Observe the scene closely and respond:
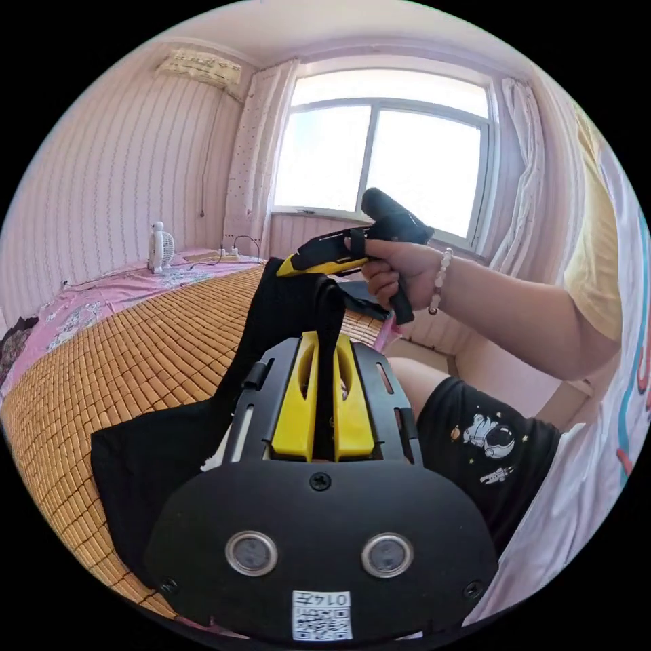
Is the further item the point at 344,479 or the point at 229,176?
the point at 229,176

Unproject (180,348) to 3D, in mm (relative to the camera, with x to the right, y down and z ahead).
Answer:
(-429, 48, 462)

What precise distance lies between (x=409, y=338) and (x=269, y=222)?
2.03 meters

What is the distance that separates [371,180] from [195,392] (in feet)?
7.11

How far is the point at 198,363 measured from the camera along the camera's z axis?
42.5 centimetres

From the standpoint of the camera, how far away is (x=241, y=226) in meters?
2.04

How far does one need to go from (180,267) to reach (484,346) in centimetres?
246.0

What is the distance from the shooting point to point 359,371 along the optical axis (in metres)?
0.09

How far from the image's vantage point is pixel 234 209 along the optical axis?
1.97 m

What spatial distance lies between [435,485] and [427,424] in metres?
0.27

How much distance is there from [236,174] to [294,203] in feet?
2.98

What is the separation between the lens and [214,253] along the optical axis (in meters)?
1.55

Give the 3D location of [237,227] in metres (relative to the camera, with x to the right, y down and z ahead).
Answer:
(-1.150, -1.333, 2.069)

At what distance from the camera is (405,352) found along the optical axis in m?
1.77

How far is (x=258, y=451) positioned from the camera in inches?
2.23

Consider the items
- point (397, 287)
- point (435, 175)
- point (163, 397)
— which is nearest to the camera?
point (397, 287)

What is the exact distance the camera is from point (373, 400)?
7.8 cm

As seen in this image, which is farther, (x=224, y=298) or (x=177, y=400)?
(x=224, y=298)

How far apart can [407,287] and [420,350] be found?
1.84 meters

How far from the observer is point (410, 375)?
352 millimetres

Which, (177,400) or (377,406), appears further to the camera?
(177,400)

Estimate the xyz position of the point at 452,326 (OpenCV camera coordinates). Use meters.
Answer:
(1.219, -0.052, 1.616)

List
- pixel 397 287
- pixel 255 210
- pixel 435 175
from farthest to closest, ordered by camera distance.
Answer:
pixel 255 210 → pixel 435 175 → pixel 397 287
